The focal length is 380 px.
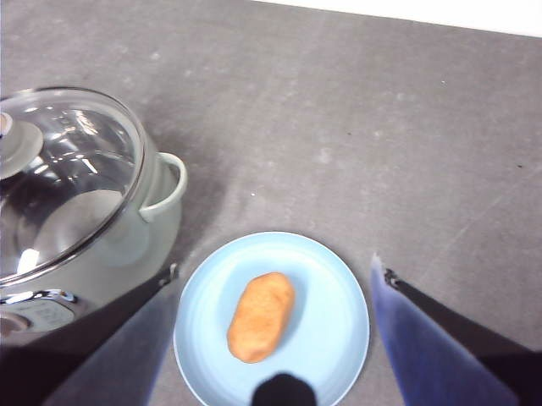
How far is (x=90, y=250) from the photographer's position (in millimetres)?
327

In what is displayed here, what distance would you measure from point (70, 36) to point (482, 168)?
72.8 cm

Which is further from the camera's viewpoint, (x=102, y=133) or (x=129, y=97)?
(x=129, y=97)

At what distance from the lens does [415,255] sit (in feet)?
1.449

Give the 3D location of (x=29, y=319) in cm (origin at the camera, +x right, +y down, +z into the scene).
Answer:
(-22.0, 10.4, 34.0)

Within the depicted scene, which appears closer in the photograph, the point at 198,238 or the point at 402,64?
the point at 198,238

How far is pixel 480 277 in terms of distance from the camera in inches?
16.61

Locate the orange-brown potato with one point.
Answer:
(260,315)

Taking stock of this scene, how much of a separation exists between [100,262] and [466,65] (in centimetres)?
58.3

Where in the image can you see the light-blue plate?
(330,338)

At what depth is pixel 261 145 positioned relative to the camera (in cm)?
54.3

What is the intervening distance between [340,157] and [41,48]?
586mm

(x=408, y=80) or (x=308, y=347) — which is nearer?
(x=308, y=347)

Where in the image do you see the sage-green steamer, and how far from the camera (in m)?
(151, 222), 0.379 m

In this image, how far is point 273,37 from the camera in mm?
668

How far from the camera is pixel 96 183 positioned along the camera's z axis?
1.590 ft

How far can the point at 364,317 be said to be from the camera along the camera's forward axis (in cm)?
38.7

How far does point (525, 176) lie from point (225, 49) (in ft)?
1.627

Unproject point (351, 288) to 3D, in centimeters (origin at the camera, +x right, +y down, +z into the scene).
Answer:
(7.9, 9.4, 41.0)

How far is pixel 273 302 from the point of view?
36.6cm
